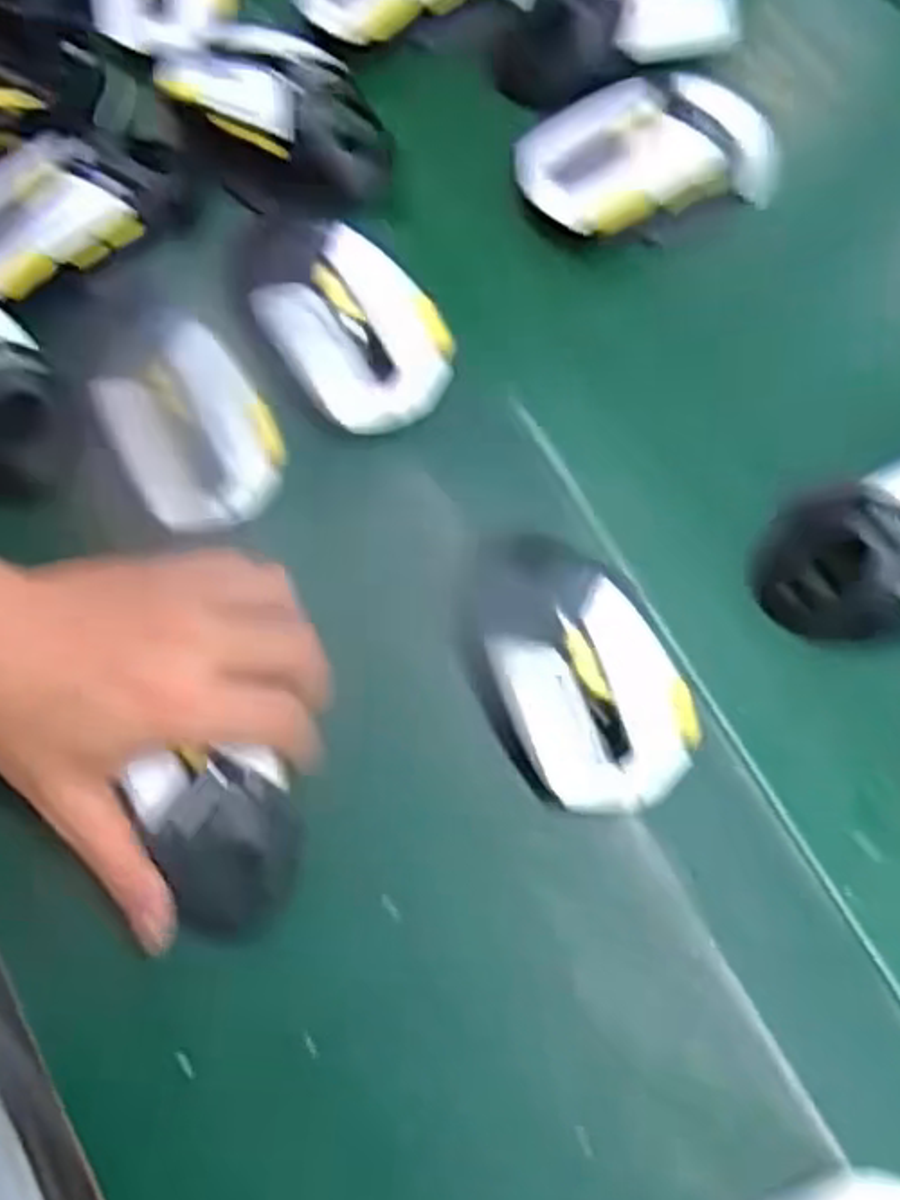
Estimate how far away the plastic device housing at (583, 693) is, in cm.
42.8
